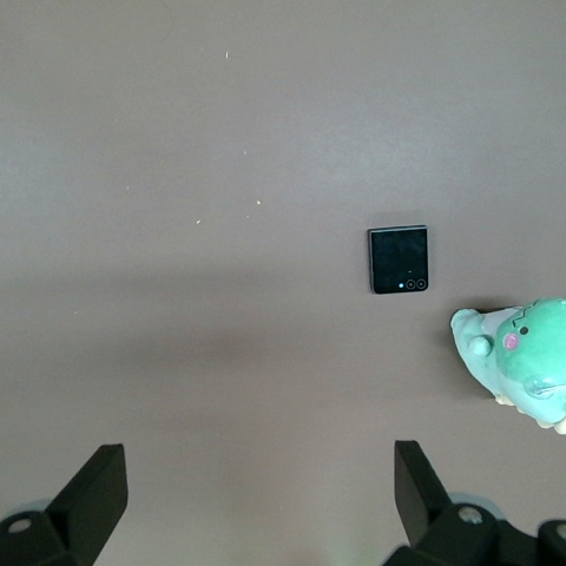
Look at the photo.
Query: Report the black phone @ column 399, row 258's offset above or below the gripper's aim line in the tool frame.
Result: For the arm to point straight at the black phone @ column 399, row 258, its up/down shift in gripper coordinates is 44 millimetres up.
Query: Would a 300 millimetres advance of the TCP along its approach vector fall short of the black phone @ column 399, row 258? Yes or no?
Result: Yes
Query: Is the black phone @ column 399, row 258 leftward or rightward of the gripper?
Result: With the gripper as reference, the black phone @ column 399, row 258 sits to the right.
